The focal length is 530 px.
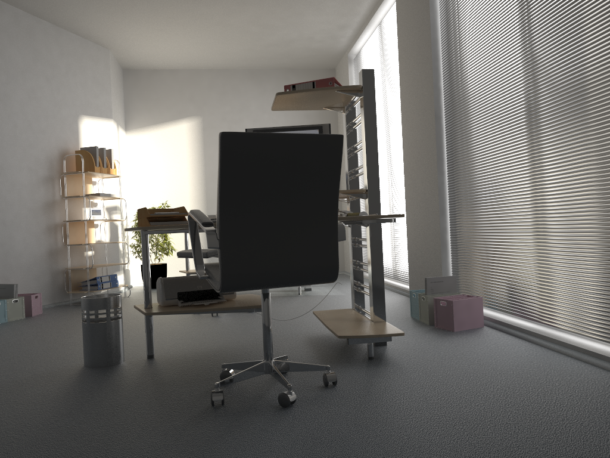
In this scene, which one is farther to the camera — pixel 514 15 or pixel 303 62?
pixel 303 62

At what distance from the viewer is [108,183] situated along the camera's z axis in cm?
638

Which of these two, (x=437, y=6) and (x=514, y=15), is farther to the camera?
(x=437, y=6)

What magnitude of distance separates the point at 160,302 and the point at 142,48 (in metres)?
4.55

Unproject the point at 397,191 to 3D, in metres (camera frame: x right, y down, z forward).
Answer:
(1.00, -0.41, 5.76)

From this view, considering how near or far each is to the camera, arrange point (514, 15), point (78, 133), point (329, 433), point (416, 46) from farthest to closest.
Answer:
point (78, 133) → point (416, 46) → point (514, 15) → point (329, 433)

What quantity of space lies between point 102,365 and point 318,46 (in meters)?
5.15

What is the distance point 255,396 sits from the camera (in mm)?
2189

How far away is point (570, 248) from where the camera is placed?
8.79 ft

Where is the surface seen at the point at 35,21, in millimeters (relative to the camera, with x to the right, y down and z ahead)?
(-2771, -2128, 5430)

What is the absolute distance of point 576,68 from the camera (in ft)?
8.41

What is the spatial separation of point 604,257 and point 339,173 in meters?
1.34

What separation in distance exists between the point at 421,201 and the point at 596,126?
2.12 metres

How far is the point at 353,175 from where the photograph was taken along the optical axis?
11.3 ft

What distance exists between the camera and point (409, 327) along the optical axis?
3470 millimetres

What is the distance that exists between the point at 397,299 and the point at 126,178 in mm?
4282

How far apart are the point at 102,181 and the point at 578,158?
5269mm

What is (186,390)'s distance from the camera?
2.32 m

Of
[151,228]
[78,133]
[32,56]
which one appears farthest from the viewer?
[78,133]

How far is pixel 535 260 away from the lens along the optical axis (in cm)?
299

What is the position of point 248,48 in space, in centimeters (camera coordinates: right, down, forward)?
(-72, -228, 669)

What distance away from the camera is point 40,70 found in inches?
215

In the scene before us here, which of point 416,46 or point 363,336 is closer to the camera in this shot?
point 363,336
